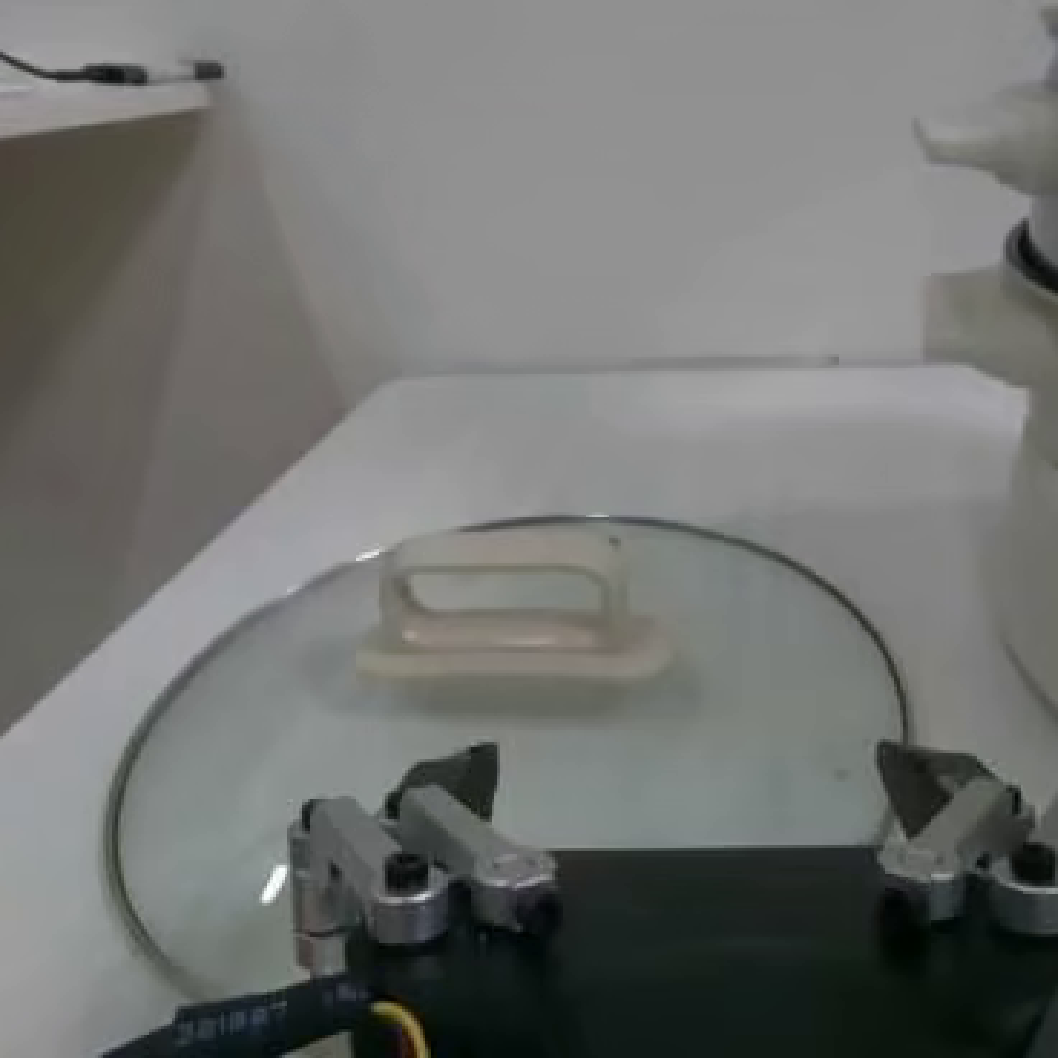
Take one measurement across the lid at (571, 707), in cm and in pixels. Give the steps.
Real size ≈ 28.6 cm
Opposite edges: (107, 820), (876, 634)
Apparent size = √((876 − 107)² + (820 − 634)²) = 791 px
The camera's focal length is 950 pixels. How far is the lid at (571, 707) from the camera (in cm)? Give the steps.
Distance = focal length × real size ÷ apparent size = 950 × 28.6 ÷ 791 = 34.3 cm
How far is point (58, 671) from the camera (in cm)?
90.2
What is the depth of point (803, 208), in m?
0.621
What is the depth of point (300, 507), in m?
0.526
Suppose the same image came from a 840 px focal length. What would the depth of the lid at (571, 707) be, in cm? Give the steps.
Distance = focal length × real size ÷ apparent size = 840 × 28.6 ÷ 791 = 30.4 cm
